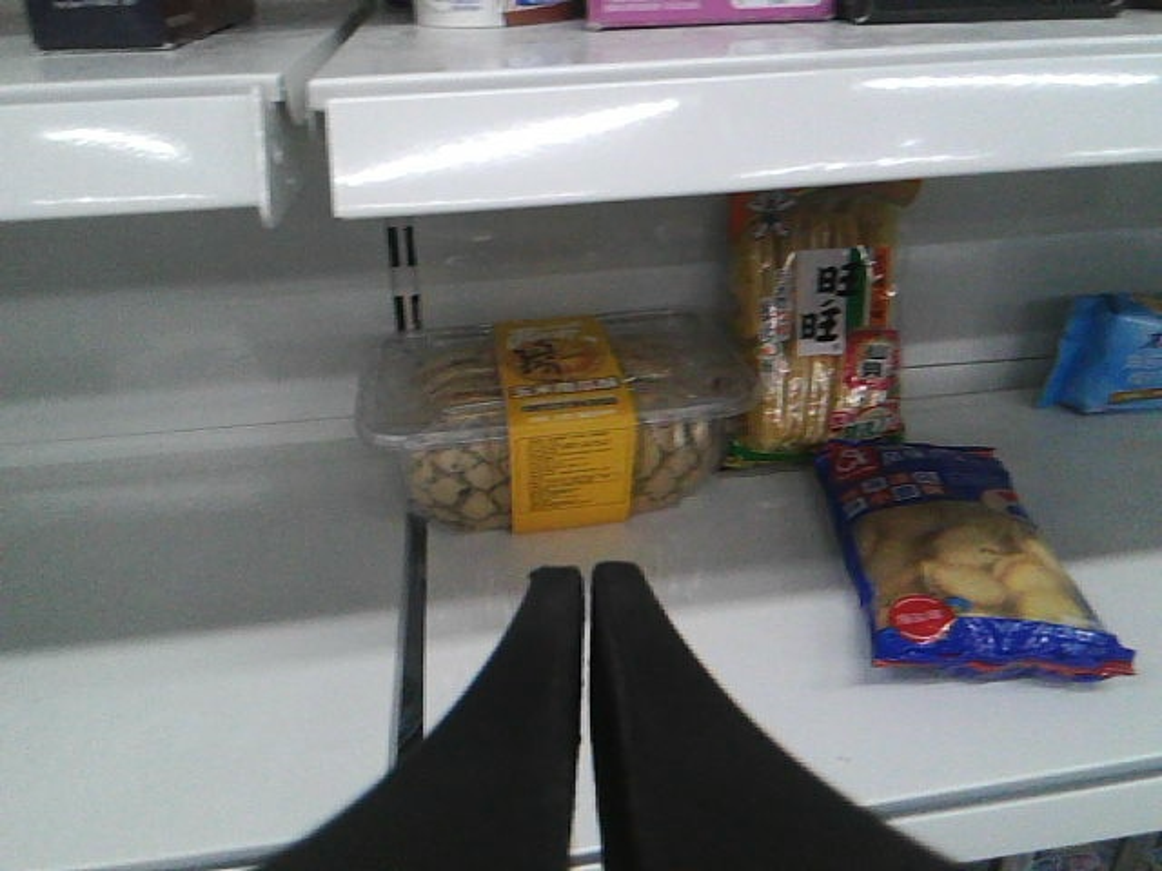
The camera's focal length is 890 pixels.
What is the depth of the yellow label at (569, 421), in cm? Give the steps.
Physical span ≈ 7.1 cm
Opposite edges: (509, 427), (633, 415)
Apparent span = sqrt((633 - 509)^2 + (427 - 415)^2) = 125 px
Distance = focal length * physical span / apparent span = 890 * 7.1 / 125 = 50.6 cm
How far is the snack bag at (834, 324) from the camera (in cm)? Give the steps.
Physical span ≈ 10.2 cm
Opposite edges: (737, 323), (891, 326)
Apparent span = sqrt((891 - 737)^2 + (326 - 323)^2) = 154 px
Distance = focal length * physical span / apparent span = 890 * 10.2 / 154 = 58.9 cm
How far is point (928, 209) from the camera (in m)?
0.652
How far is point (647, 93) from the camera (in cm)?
22.5
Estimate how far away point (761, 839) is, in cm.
6.1
